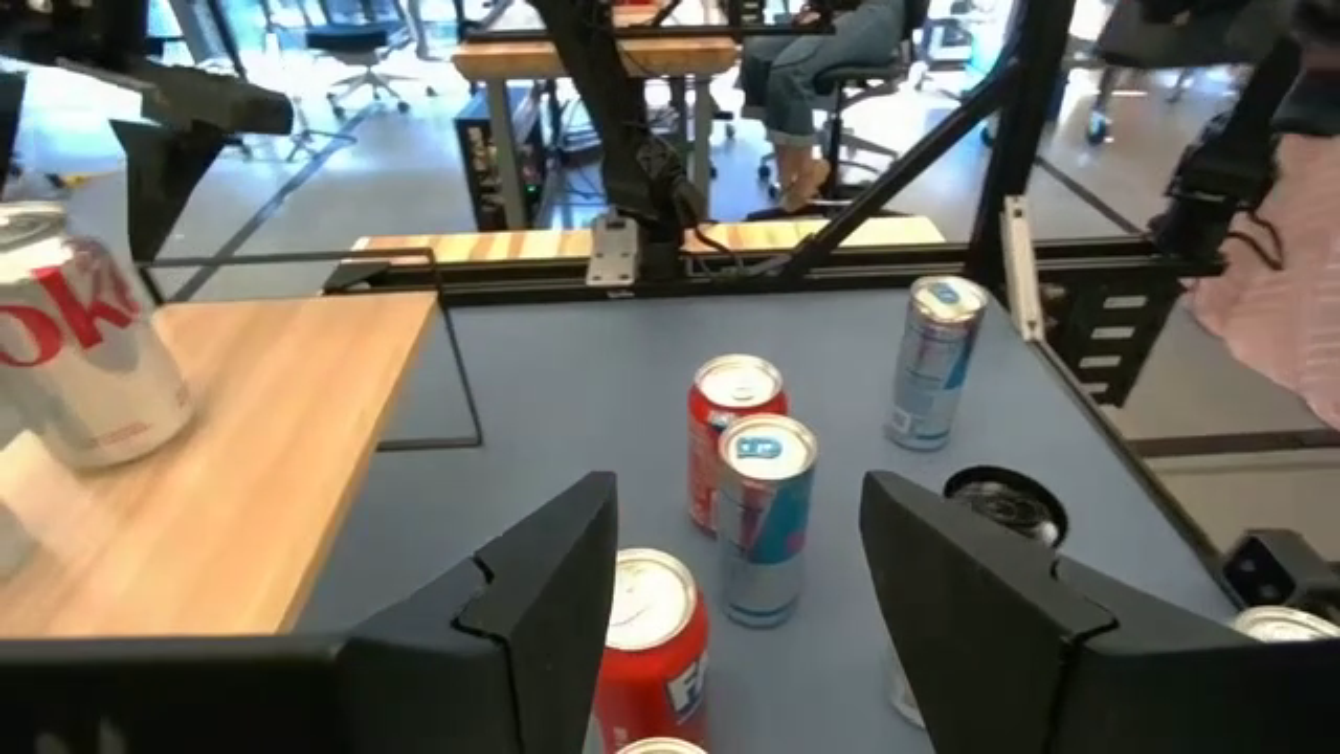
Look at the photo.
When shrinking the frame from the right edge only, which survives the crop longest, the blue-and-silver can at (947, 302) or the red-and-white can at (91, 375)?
The red-and-white can.
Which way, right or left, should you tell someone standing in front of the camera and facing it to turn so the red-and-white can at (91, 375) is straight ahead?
Right.
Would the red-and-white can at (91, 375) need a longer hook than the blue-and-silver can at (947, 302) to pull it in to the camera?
No.
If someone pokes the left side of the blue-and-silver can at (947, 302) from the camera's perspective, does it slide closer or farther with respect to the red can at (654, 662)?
Farther.
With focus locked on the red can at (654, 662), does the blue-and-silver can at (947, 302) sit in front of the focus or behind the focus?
Behind the focus.
